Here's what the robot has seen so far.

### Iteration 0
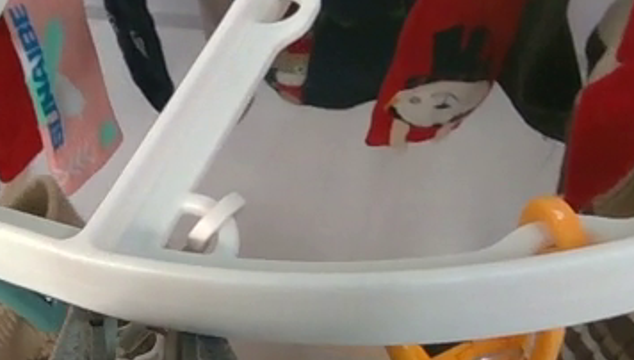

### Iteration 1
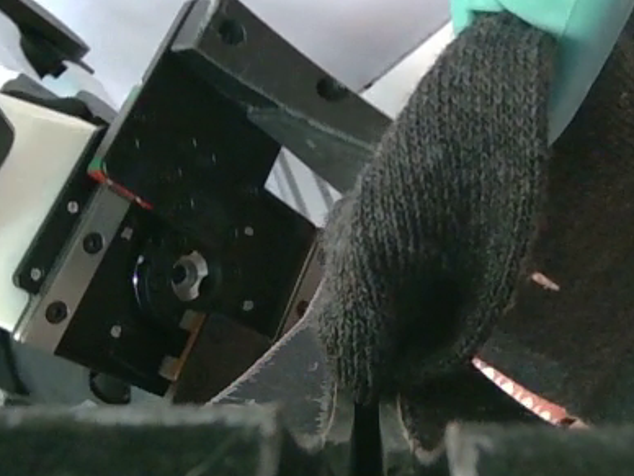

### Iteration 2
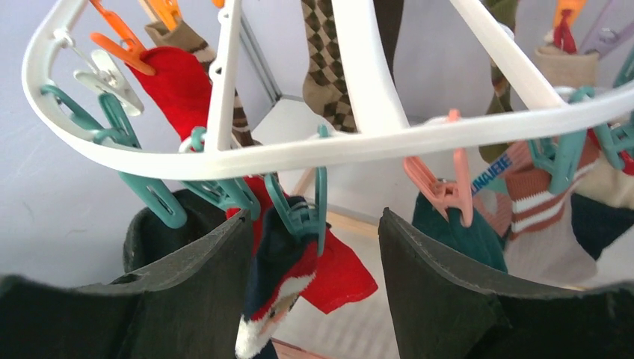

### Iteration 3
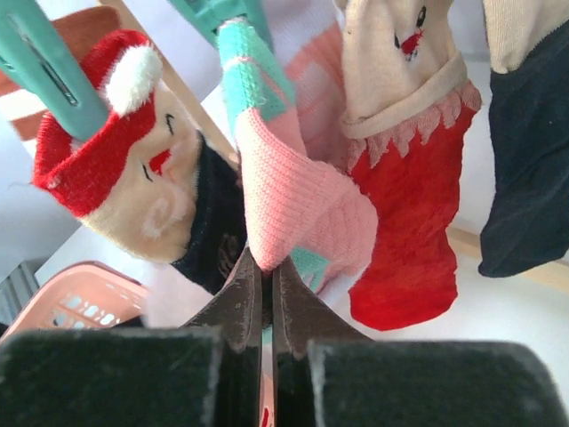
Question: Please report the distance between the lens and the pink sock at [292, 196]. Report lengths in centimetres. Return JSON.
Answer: {"answer_cm": 10.9}

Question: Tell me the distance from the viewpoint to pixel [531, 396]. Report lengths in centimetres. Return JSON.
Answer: {"answer_cm": 3.1}

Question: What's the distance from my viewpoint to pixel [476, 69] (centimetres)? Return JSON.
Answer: {"answer_cm": 55.7}

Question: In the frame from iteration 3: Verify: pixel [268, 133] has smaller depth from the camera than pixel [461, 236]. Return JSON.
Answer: {"answer": true}

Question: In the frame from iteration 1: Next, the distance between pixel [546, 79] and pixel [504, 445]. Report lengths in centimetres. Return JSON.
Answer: {"answer_cm": 7.9}

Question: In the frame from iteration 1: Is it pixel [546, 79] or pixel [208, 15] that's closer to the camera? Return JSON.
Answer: {"answer": "pixel [546, 79]"}

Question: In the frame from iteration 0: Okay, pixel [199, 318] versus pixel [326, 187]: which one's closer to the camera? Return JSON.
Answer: {"answer": "pixel [199, 318]"}

